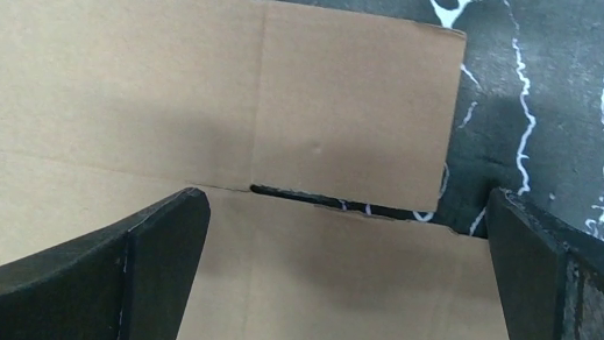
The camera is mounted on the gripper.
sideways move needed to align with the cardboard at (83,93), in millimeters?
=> Laterally, the cardboard at (83,93) lies away from the gripper tips by 83 mm left.
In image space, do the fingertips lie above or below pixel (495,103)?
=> The fingertips appear below pixel (495,103) in the photo.
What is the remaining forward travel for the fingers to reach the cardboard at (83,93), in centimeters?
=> The forward distance from the fingertips along the gripper's pointing direction to the cardboard at (83,93) is 3 cm.
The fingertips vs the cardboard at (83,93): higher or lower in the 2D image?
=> In the 2D image, the fingertips appear lower than the cardboard at (83,93).
